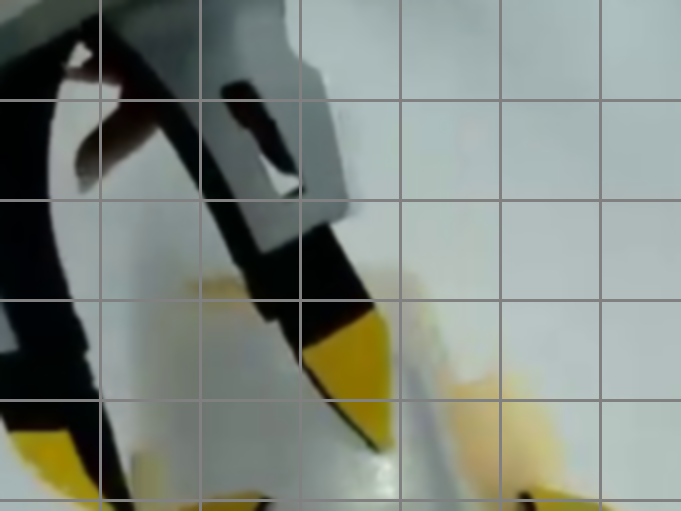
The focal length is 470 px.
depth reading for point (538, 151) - 11.9 inches
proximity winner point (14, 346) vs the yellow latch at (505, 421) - point (14, 346)
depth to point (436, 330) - 9.3 inches
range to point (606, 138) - 12.2 inches
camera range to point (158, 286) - 10.2 inches
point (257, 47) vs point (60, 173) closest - point (257, 47)
